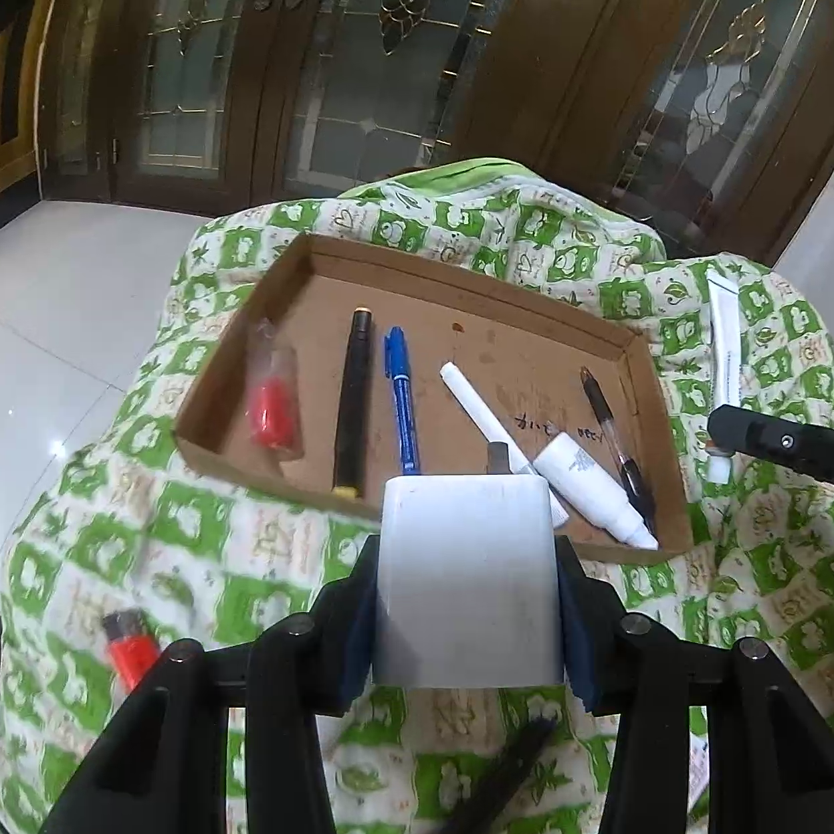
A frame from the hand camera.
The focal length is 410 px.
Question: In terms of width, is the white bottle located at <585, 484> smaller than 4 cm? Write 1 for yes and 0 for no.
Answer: 1

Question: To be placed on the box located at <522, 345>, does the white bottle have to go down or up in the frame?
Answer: up

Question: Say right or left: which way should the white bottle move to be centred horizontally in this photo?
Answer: left

